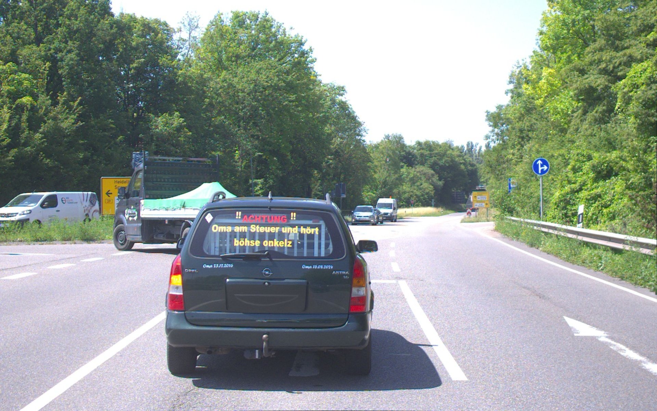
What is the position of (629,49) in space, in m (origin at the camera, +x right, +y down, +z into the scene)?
(11.88, -5.91, 46.01)

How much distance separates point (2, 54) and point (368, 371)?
52938 millimetres

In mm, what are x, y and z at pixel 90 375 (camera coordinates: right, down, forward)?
(-1907, 1399, 9486)

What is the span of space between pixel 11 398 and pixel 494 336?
5690 millimetres

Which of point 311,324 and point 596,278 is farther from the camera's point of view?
point 596,278

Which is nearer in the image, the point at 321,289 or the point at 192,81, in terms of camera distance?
the point at 321,289

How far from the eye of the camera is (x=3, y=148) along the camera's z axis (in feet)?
180

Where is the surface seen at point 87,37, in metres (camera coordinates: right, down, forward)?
(-12.93, -8.79, 63.53)

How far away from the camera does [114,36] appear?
64.0 meters

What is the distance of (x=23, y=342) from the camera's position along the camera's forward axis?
11.4 m

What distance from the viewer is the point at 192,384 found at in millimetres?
9203

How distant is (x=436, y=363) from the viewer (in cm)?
1044

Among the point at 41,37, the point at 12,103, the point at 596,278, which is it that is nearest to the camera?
the point at 596,278

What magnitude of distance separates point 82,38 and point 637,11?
30611mm

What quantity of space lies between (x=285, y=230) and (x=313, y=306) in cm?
108

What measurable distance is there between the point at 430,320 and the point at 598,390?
5010 mm

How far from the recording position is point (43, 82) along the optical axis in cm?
6043

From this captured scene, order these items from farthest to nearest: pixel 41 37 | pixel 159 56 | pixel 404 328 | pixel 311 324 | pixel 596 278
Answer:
pixel 159 56, pixel 41 37, pixel 596 278, pixel 404 328, pixel 311 324

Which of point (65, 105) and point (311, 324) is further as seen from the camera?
point (65, 105)

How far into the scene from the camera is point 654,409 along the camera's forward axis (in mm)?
8300

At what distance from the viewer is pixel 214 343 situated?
28.5 ft

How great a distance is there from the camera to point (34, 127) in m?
57.4

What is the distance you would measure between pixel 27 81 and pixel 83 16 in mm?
5826
